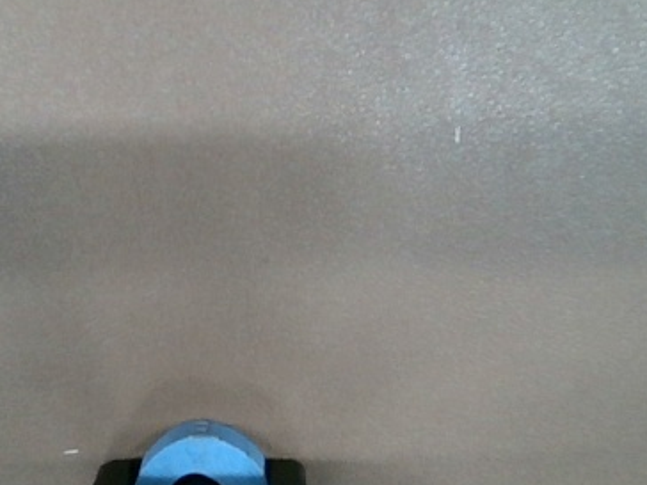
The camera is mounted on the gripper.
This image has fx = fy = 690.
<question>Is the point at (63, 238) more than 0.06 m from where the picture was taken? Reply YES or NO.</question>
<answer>YES</answer>
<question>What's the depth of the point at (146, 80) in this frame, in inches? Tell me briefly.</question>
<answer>The distance from the camera to the point at (146, 80) is 5 in.</answer>
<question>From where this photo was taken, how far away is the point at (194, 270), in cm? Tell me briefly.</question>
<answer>The estimated depth of the point at (194, 270) from the camera is 15 cm.</answer>
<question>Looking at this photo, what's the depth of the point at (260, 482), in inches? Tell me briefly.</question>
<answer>The point at (260, 482) lies at roughly 6 in from the camera.</answer>
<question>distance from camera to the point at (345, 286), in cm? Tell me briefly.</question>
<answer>Looking through the camera, the point at (345, 286) is about 15 cm away.</answer>
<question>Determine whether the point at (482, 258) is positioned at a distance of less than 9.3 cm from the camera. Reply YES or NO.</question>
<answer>NO</answer>
